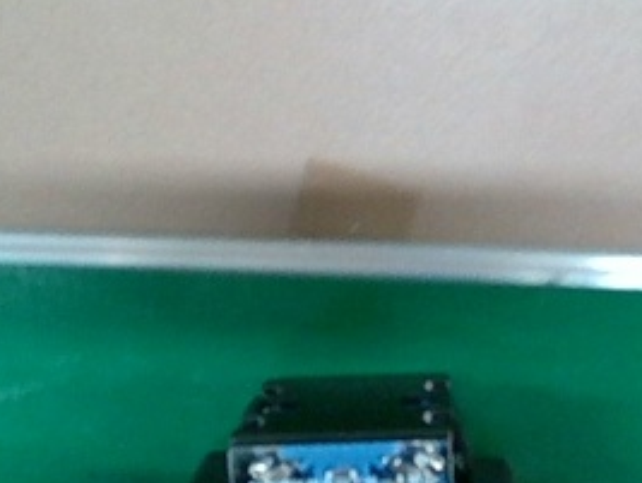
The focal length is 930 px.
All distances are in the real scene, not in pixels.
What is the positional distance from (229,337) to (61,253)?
0.034 metres

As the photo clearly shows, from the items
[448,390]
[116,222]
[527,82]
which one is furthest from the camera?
[116,222]

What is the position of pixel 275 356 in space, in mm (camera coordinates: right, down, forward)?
(-8, 20, 166)

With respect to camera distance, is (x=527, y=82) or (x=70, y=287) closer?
(x=70, y=287)

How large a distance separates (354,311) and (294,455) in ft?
0.115

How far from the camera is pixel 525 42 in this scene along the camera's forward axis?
217 millimetres

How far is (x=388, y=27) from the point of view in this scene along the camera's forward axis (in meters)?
0.222

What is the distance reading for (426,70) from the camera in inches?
8.75

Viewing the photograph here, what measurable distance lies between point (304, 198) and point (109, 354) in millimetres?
77

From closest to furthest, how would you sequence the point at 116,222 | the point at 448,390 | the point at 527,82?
the point at 448,390, the point at 527,82, the point at 116,222

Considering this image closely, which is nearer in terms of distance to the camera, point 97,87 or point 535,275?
point 535,275

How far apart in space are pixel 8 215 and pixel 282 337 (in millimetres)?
111

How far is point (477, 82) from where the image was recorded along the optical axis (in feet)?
0.725

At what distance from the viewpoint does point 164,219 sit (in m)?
0.239

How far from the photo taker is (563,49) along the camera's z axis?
21.6 centimetres

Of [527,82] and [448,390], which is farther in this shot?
[527,82]

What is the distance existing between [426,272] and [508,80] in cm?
7.9

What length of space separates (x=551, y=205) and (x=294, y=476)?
4.55 inches

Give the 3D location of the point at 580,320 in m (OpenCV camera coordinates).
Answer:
(0.044, 0.014, 0.157)

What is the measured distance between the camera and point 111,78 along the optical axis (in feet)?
0.770

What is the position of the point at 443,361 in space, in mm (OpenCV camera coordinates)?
(21, 21, 162)

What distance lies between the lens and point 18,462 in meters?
0.176

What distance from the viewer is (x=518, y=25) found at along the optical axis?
0.217 m
